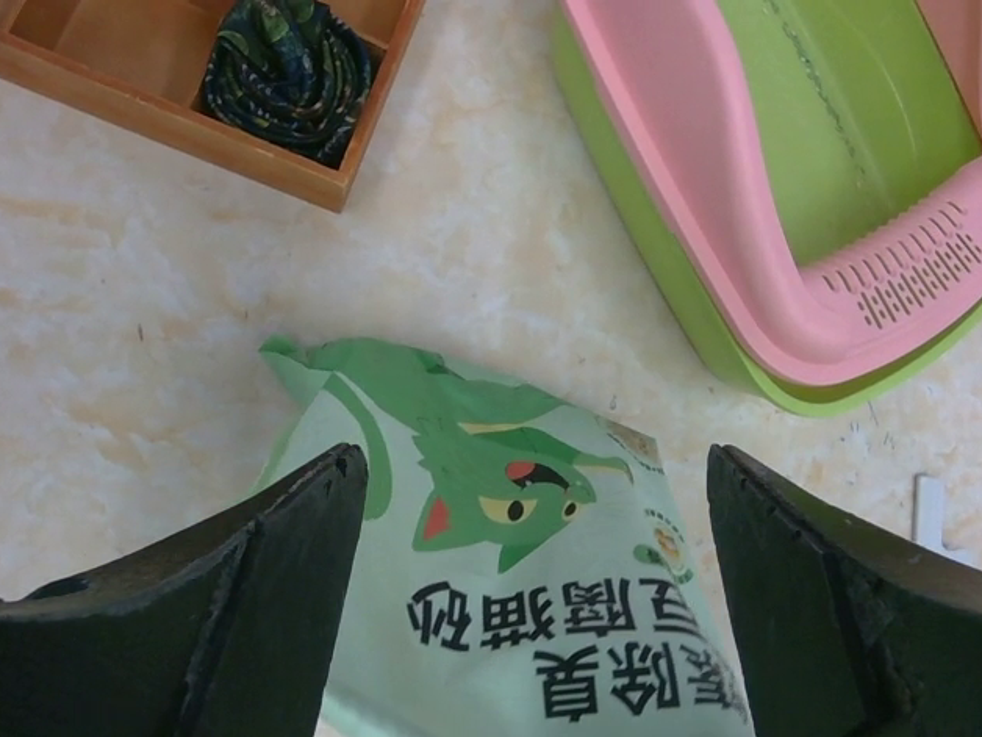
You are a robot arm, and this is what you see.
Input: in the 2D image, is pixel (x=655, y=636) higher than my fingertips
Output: No.
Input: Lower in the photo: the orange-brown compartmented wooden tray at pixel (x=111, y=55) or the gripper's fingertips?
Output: The gripper's fingertips are lower in the photo.
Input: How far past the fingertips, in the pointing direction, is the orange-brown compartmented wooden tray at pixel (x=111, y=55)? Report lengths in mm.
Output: 303 millimeters or so.
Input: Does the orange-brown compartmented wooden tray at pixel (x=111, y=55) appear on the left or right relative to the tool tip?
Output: My answer: left.
